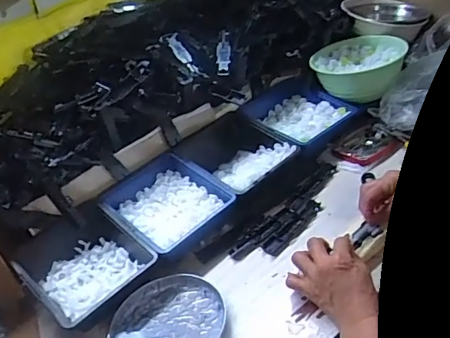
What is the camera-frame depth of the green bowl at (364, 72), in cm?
85.5
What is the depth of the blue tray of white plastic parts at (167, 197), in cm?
71.4
